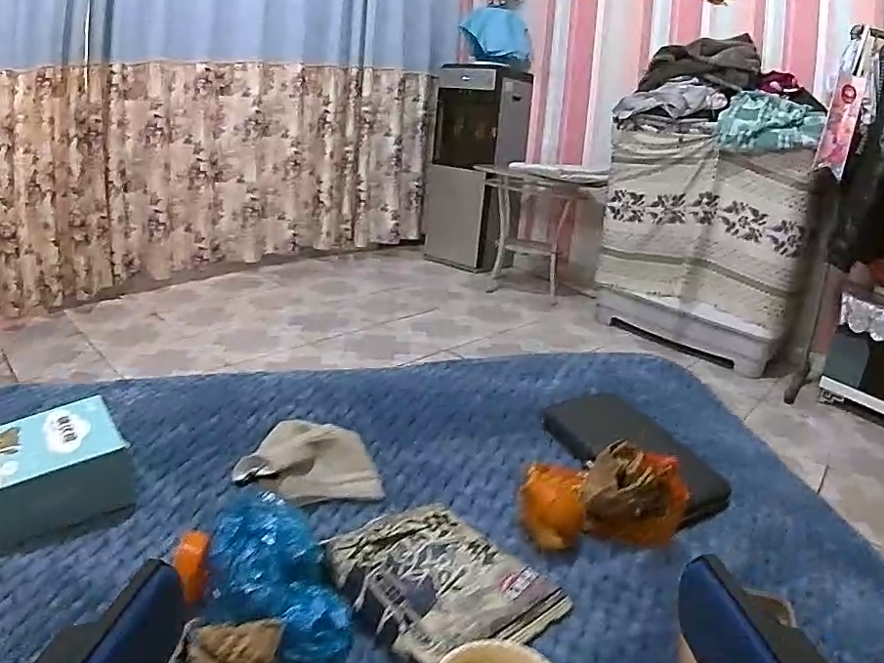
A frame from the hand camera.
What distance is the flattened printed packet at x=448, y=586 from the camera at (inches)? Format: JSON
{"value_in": 12.1}
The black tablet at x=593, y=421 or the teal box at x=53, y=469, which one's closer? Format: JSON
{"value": "teal box"}
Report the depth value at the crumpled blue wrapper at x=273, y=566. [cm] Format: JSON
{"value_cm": 28.2}
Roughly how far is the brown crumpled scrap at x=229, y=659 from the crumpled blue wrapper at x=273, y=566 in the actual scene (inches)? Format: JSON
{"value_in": 2.4}
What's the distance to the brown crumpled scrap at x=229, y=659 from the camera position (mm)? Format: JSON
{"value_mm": 229}
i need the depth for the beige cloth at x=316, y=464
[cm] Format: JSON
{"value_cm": 39.3}
